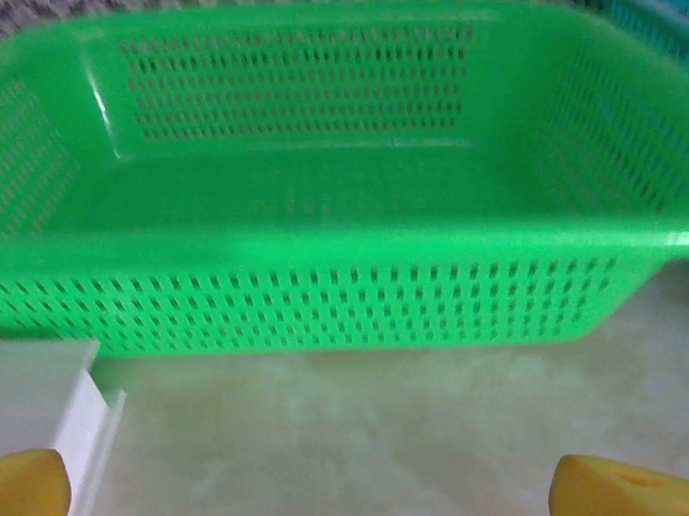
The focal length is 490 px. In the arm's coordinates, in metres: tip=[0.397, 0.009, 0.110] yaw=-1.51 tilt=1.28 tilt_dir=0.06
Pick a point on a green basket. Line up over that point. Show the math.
Green basket: at (288, 235)
Spot straight below the gripper: below the picture
Offset right in the picture ≈ -0.005 m
Offset up in the picture ≈ 0.074 m
Picture right, in the arm's axes = (cos(yaw), sin(yaw)) = (cos(-1.51), sin(-1.51)) = (0.061, -0.998)
Picture up, in the arm's axes = (-sin(yaw), cos(yaw)) = (0.998, 0.061)
Move = offset right · picture right + offset up · picture up = -0.005 · (0.061, -0.998) + 0.074 · (0.998, 0.061) = (0.074, 0.010) m
New position = tip + move = (0.397, 0.009) + (0.074, 0.010) = (0.471, 0.019) m
Distance to move = √(0.074² + 0.010²) = 0.075 m
Already lined up (within 0.02 m)? 0.075 ≥ 0.02, so no
